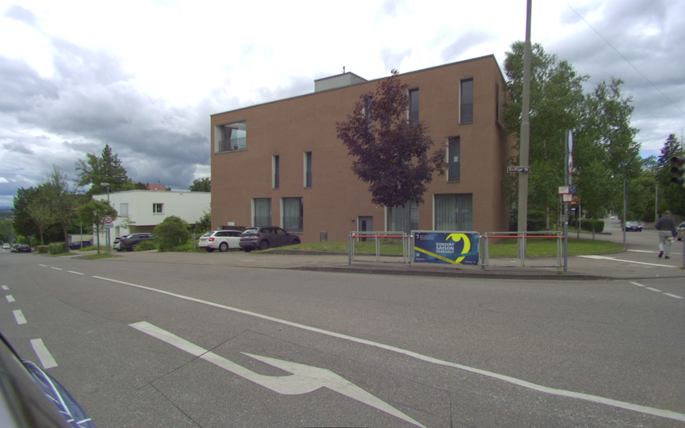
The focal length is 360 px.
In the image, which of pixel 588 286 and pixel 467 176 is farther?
pixel 467 176

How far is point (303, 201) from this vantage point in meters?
29.4

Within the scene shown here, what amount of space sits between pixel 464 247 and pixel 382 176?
7.87m

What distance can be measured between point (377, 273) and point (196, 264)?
10.1 metres

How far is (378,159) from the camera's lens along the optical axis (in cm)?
1599

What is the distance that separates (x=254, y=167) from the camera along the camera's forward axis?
28.6m

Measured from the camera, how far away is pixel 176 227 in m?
29.5

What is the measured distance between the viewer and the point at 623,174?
783 inches

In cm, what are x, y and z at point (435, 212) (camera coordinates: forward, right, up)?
(2122, 585, 5)

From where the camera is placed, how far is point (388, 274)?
1047 cm

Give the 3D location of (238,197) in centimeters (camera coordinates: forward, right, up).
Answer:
(2964, -818, 121)

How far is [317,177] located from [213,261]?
10154 millimetres

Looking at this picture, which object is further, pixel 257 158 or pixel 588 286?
pixel 257 158

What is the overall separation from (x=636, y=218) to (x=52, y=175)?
103m

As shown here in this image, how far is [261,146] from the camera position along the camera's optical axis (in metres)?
28.2

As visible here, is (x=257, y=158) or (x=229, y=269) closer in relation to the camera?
(x=229, y=269)

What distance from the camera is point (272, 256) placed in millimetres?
17640

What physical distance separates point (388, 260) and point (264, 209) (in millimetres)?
18210

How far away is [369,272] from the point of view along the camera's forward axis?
10.7 metres

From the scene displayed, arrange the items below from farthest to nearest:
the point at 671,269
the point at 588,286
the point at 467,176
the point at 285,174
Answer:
the point at 285,174, the point at 467,176, the point at 671,269, the point at 588,286

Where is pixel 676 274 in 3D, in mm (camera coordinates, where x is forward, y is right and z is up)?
(8959, 8555, -1521)

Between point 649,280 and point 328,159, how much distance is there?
18.9m

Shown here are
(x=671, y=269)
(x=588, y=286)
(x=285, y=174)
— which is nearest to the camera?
(x=588, y=286)
